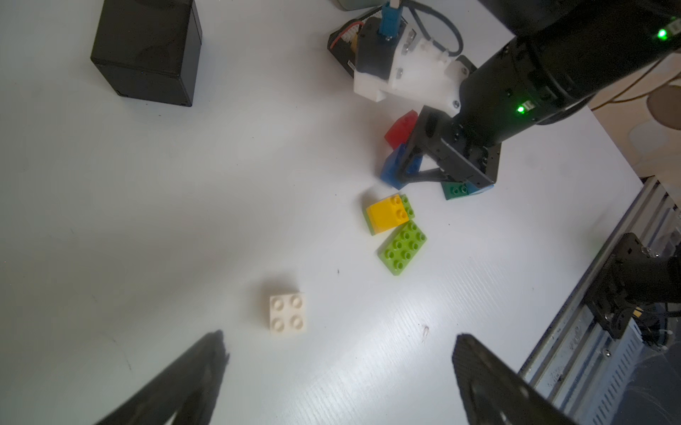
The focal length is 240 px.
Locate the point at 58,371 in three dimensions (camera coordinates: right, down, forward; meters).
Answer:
(-0.217, 0.116, 0.183)

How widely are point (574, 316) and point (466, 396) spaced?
0.409 metres

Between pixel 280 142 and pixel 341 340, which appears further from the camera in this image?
pixel 280 142

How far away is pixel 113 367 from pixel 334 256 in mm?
206

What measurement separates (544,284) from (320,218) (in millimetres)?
346

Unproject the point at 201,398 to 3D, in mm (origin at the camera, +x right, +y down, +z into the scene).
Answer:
(-48, 61, 82)

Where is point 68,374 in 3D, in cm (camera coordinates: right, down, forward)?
(-21.0, 11.9, 18.4)

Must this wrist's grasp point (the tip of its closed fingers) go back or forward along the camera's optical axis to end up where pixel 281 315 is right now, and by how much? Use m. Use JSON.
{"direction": "forward", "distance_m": 0.108}

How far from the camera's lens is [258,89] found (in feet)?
0.961

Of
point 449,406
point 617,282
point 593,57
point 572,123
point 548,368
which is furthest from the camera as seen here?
point 572,123

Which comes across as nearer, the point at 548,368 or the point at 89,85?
the point at 89,85

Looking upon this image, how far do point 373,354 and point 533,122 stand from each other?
24.3 cm

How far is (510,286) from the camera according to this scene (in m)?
0.330

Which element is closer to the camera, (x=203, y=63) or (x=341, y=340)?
(x=341, y=340)

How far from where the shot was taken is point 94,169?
0.731 feet

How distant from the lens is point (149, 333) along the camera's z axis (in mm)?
204

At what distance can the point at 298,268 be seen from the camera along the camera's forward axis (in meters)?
0.254

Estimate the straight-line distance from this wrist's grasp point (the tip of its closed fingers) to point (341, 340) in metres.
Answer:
0.172

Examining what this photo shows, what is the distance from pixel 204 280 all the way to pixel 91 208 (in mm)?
116

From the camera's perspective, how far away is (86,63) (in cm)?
24.4

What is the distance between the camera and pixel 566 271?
37.0 cm

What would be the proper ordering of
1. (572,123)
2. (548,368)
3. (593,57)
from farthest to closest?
1. (572,123)
2. (548,368)
3. (593,57)

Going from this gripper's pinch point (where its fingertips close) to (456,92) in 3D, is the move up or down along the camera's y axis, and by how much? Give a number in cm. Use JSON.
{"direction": "up", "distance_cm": 13.7}

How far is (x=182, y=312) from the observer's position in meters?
0.215

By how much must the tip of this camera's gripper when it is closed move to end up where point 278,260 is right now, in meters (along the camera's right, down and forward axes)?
(-0.064, -0.002, 0.155)

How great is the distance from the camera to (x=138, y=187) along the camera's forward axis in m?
0.230

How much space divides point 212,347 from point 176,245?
178mm
